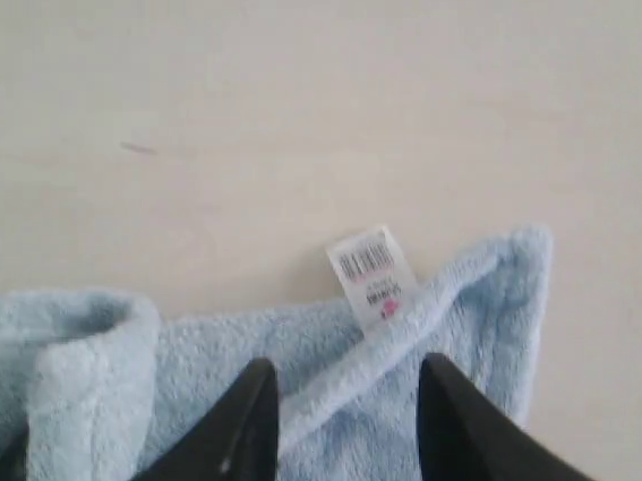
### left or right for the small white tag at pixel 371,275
Hmm, right.

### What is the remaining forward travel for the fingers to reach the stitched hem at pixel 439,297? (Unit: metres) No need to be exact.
About 0.10 m, forward only.

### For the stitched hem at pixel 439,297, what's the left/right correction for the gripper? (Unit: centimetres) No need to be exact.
That's 4 cm to the right.

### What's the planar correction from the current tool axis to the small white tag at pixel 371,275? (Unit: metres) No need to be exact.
Move the gripper 0.01 m to the right and 0.02 m down.

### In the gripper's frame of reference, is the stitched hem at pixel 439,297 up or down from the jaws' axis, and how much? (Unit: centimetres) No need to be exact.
The up/down move of the end effector in its own frame that lines it up with the stitched hem at pixel 439,297 is 3 cm down.

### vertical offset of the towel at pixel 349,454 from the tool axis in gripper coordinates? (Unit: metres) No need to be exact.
The TCP, moving up or down in the gripper frame to center on the towel at pixel 349,454, needs to go 0.08 m down.

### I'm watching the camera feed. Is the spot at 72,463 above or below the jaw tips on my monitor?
In the photo, the spot at 72,463 is below the jaw tips.

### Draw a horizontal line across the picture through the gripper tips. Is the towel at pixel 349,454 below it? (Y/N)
Y.

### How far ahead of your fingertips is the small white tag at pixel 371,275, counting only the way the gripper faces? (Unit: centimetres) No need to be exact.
About 11 cm.

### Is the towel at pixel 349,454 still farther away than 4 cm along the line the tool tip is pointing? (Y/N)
Y.

